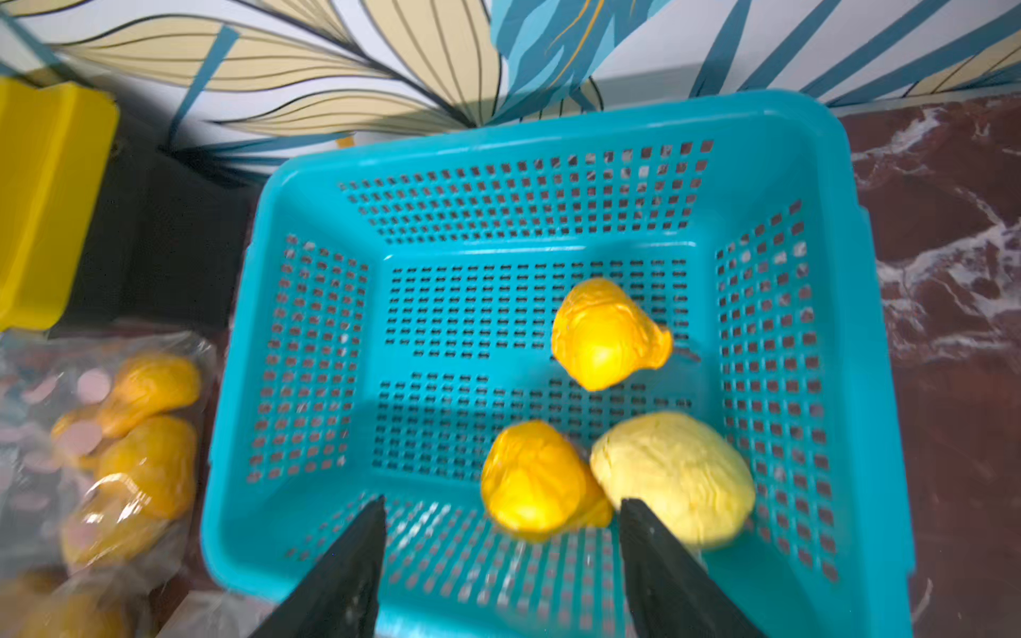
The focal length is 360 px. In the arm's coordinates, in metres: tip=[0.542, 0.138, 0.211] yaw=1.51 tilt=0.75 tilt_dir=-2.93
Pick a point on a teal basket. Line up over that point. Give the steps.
Teal basket: at (423, 249)
Going straight down, the gripper lands at: (555, 461)
Error right in the picture ≈ -0.121 m
Error up in the picture ≈ 0.162 m
Picture right, in the arm's axes = (cos(yaw), sin(yaw)) = (cos(1.51), sin(1.51)) = (0.061, 0.998)
Picture up, in the arm's axes = (-sin(yaw), cos(yaw)) = (-0.998, 0.061)
Move = error right * picture right + error up * picture up = -0.121 * (0.061, 0.998) + 0.162 * (-0.998, 0.061) = (-0.169, -0.111) m
New position = tip + move = (0.542, 0.138) + (-0.169, -0.111) = (0.373, 0.027) m
Distance to move = sqrt((-0.169)^2 + (-0.111)^2) = 0.202 m
Lined up before the move (within 0.02 m)? 0.202 >= 0.02, so no
